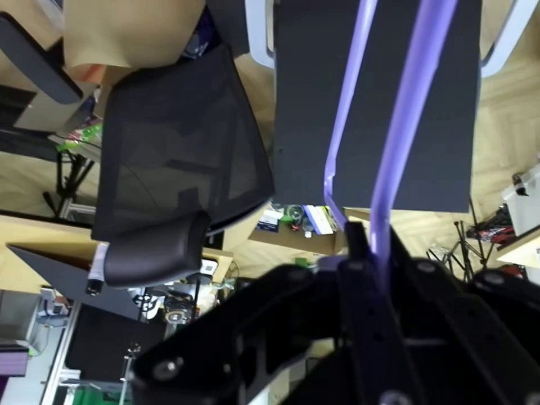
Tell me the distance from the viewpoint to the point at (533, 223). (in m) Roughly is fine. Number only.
2.23
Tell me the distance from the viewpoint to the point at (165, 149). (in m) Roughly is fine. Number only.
1.08
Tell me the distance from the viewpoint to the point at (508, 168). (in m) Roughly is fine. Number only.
2.29
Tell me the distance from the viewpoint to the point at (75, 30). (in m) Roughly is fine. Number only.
1.07
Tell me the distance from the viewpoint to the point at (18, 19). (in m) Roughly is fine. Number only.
1.64
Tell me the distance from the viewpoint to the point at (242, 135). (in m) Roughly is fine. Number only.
0.99
